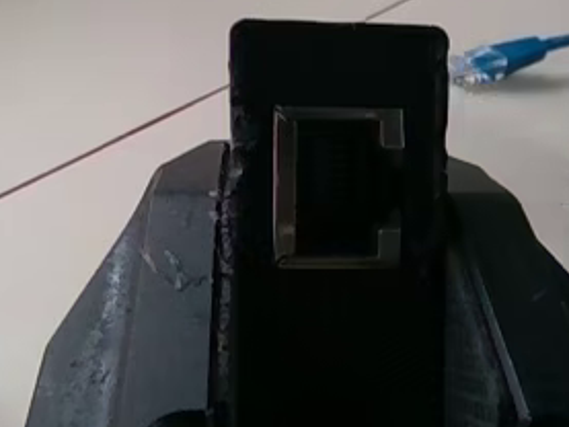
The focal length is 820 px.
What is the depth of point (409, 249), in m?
0.073
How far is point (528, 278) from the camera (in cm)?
7.0
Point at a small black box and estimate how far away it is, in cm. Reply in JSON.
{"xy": [335, 228], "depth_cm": 7.4}
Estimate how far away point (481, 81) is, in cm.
28.8
